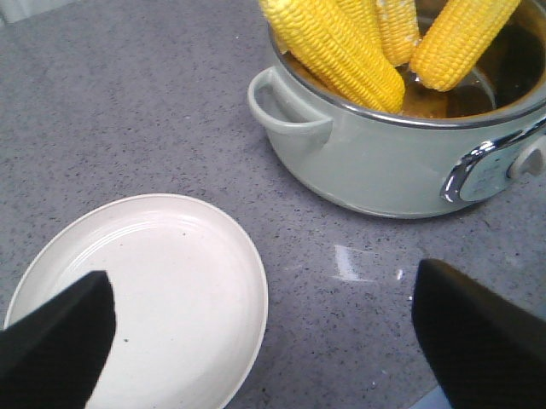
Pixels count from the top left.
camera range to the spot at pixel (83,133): 0.461 metres
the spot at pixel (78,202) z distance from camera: 0.408 metres
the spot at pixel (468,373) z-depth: 0.095 metres
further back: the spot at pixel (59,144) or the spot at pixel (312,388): the spot at pixel (59,144)
